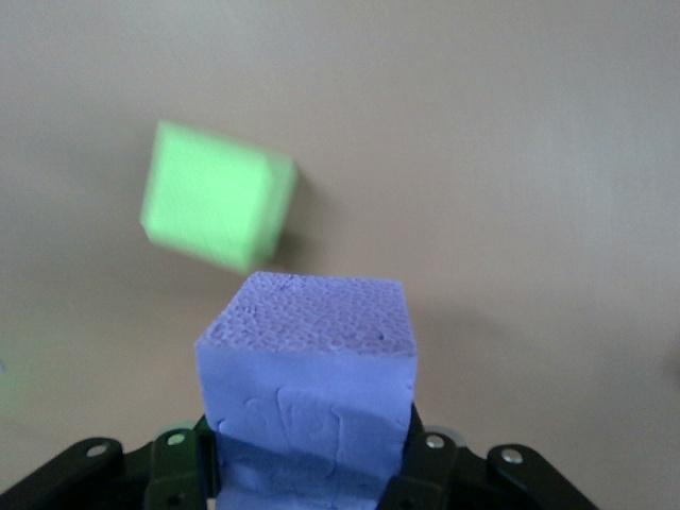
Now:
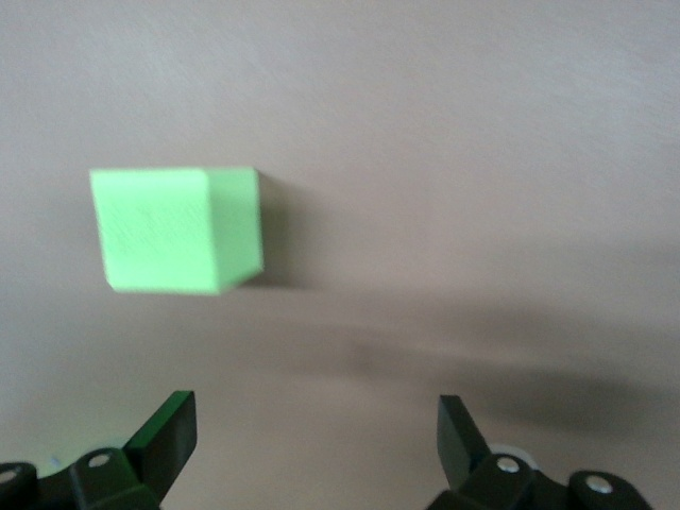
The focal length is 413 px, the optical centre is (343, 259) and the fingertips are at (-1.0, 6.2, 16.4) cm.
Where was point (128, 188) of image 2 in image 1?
[195, 154]
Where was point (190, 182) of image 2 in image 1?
[254, 167]
